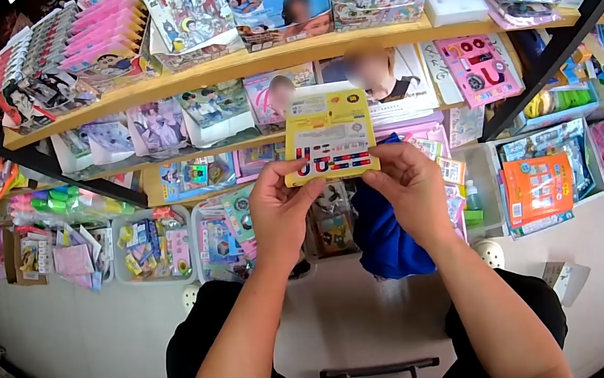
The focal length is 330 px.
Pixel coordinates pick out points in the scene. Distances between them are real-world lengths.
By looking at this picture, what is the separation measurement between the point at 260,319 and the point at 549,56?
54.9 centimetres

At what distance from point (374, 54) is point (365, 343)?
0.696 meters

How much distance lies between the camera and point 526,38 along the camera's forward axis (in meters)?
0.449

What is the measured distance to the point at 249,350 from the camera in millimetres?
309

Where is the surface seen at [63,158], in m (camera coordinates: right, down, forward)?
(-0.490, -0.040, 0.532)

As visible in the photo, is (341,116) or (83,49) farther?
(341,116)

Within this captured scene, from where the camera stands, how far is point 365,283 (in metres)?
0.805

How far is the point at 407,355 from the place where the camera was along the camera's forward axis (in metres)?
0.774

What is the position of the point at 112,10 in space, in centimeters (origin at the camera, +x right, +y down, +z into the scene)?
(-20.0, -17.1, 25.4)

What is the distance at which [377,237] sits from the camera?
0.521 metres

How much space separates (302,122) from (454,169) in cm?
37.1

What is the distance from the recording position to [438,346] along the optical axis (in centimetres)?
77.7

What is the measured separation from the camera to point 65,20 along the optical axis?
10.57 inches

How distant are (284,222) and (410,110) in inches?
10.14

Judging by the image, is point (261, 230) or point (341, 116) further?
point (341, 116)

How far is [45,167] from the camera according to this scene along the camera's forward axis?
51.8 cm

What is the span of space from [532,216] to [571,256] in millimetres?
332

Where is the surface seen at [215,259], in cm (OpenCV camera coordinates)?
(-21.6, 18.1, 79.0)

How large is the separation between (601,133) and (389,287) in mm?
743

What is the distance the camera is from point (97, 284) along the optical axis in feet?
2.736
